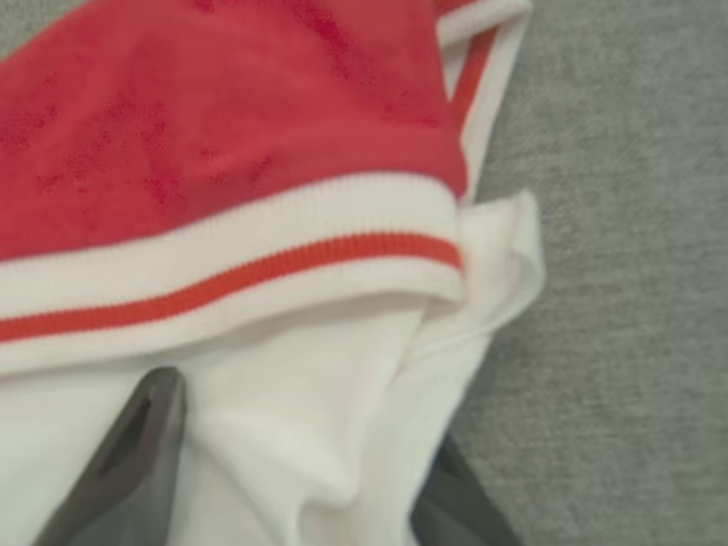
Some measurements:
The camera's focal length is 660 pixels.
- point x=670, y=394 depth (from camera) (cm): 10
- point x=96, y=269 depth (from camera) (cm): 10
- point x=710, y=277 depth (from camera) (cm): 10
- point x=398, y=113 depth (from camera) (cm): 11
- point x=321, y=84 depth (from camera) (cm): 12
